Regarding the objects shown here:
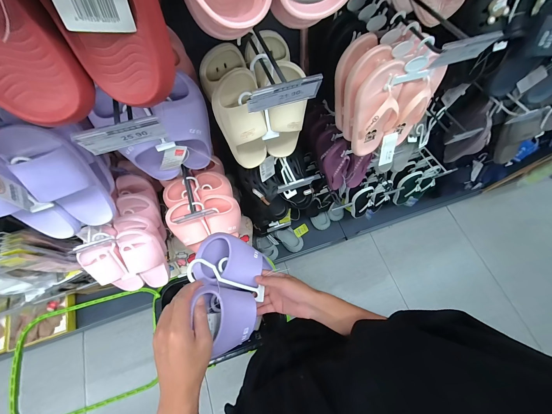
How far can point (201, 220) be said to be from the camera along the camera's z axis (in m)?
0.711

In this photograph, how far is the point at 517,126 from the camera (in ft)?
2.917

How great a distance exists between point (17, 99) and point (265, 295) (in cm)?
44.1

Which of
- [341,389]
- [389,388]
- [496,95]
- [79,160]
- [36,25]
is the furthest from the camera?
[496,95]

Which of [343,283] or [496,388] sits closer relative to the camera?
[496,388]

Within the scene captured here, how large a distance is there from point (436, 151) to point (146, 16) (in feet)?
4.135

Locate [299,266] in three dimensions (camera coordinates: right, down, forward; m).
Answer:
(0.154, 0.384, 1.493)

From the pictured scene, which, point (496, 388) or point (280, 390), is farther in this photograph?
point (280, 390)

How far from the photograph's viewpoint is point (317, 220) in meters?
1.424

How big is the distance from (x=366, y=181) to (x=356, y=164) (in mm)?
361

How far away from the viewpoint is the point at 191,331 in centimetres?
31.4

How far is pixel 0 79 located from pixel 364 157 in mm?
839

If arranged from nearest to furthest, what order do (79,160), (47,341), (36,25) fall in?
(36,25) < (79,160) < (47,341)

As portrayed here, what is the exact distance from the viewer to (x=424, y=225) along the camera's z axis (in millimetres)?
1621

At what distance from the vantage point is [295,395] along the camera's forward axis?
12.40 inches

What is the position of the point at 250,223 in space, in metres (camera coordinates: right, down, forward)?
(-0.118, 0.077, 1.063)

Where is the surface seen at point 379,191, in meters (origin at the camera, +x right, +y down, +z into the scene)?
(0.493, -0.075, 1.109)

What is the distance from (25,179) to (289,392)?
0.566 metres

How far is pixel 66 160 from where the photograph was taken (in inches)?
17.00

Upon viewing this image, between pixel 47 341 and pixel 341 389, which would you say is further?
pixel 47 341

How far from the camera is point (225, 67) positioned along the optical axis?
1.671 ft

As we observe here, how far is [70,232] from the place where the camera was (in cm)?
52.7

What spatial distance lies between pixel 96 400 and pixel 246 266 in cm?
153.2
